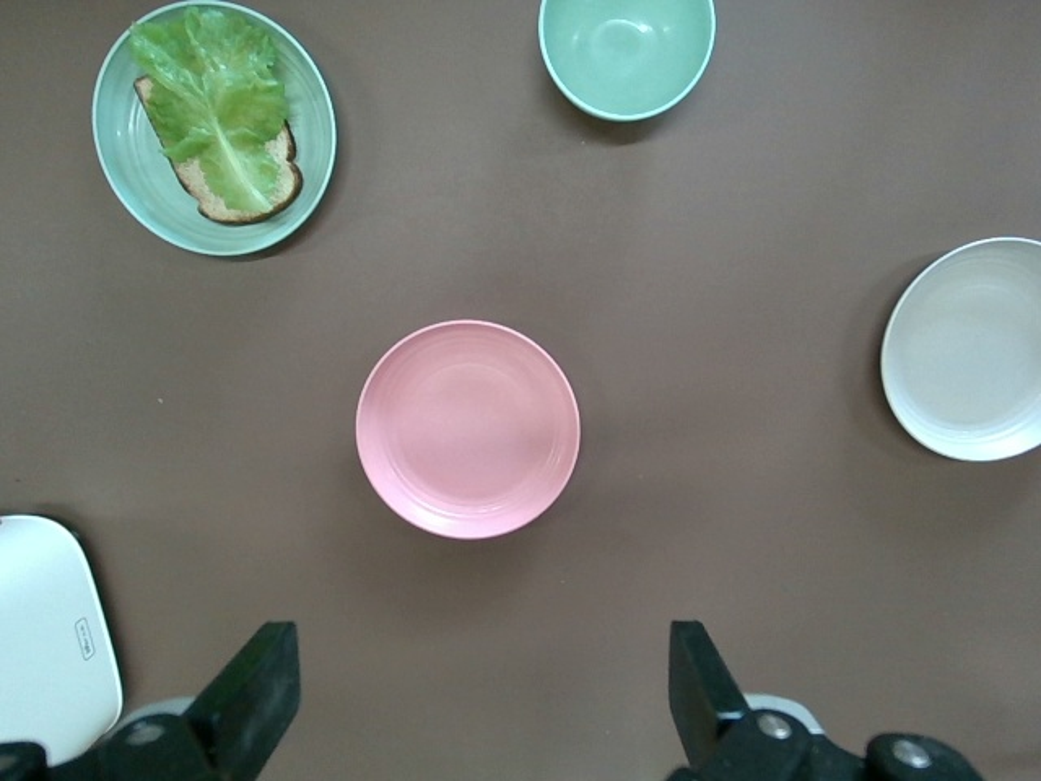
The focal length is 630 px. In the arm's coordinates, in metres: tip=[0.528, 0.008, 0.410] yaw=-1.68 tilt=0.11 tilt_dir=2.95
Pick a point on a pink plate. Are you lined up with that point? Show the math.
Pink plate: pixel (467, 410)
Where the gripper would land: (518, 378)
Error right in the picture ≈ -0.047 m
Error up in the picture ≈ -0.029 m
Picture right, in the arm's axes = (cos(yaw), sin(yaw)) = (cos(-1.68), sin(-1.68)) = (-0.109, -0.994)
Picture up, in the arm's axes = (-sin(yaw), cos(yaw)) = (0.994, -0.109)
Move = error right × picture right + error up × picture up = -0.047 × (-0.109, -0.994) + (-0.029) × (0.994, -0.109) = (-0.024, 0.050) m
Target = tip + move = (0.528, 0.008) + (-0.024, 0.050) = (0.504, 0.058) m
Distance to move = √((-0.024)² + 0.050²) = 0.055 m
Lined up (within 0.02 m)? 0.055 ≥ 0.02, so no
